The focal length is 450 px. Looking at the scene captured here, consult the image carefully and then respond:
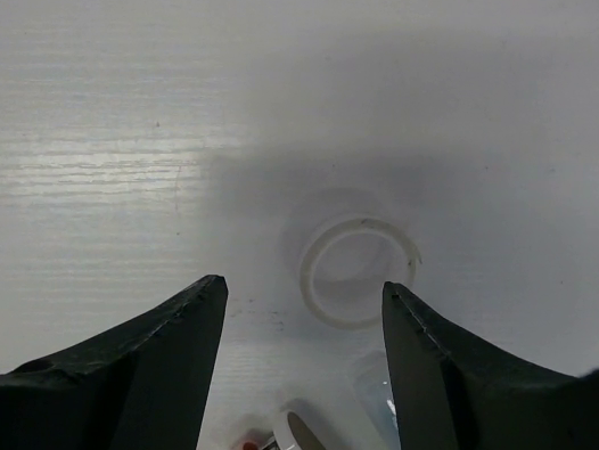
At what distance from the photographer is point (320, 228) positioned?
0.20 metres

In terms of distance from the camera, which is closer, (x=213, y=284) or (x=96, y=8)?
(x=213, y=284)

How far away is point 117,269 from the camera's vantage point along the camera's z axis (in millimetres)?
202

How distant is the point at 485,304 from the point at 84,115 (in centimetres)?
20.2

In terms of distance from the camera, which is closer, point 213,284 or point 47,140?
point 213,284

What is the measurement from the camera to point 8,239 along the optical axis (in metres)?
0.20

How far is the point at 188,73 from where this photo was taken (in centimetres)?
18.9

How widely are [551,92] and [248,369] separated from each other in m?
0.19

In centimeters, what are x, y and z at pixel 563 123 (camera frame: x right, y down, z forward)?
(12.2, -4.7, 20.2)

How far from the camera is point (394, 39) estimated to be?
19.1cm

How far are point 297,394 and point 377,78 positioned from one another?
154 mm

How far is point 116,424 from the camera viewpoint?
0.242 ft

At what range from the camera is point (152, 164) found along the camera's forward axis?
7.67 inches

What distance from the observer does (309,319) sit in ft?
0.70

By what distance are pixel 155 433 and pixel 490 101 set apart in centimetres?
18.5

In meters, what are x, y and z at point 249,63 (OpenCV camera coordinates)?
(-0.021, -0.067, 0.189)

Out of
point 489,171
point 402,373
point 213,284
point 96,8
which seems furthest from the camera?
point 489,171

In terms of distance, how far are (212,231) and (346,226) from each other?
60 mm

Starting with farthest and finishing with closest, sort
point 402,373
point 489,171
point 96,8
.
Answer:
point 489,171 → point 96,8 → point 402,373

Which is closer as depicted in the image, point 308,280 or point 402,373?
point 402,373

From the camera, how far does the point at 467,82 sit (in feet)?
0.64

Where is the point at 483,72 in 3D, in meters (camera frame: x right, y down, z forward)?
(0.081, -0.067, 0.195)

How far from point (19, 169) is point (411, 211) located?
17.1 cm
